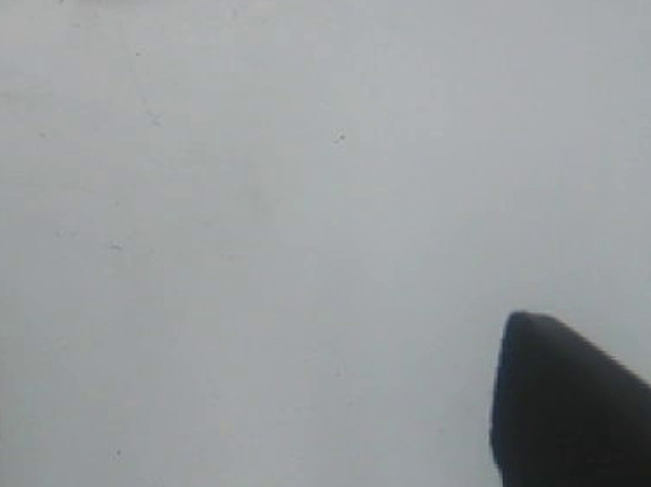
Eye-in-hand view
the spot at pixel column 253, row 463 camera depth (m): 0.365
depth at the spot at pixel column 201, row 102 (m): 0.469
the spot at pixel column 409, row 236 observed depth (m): 0.436
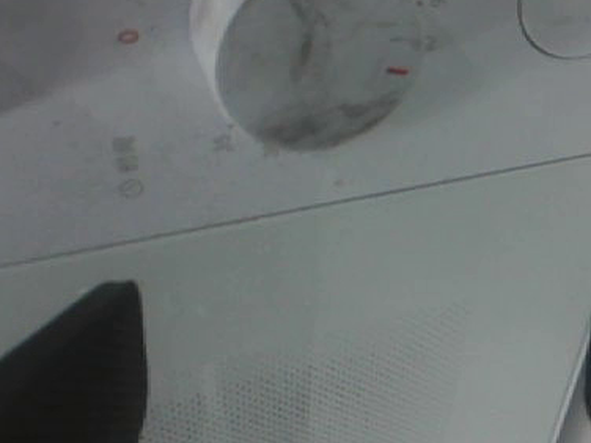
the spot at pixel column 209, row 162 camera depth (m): 0.154
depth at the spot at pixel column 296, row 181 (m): 0.163
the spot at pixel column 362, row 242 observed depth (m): 0.181
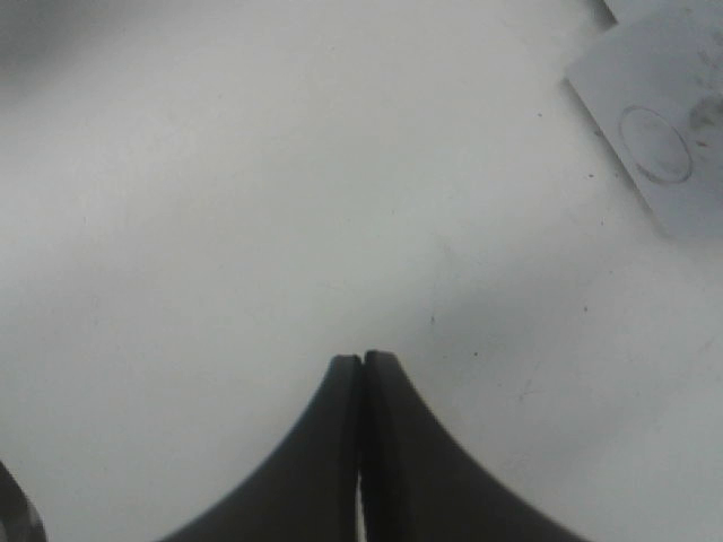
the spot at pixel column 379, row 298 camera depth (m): 0.276
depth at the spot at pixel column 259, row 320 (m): 0.270
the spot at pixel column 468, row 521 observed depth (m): 0.063
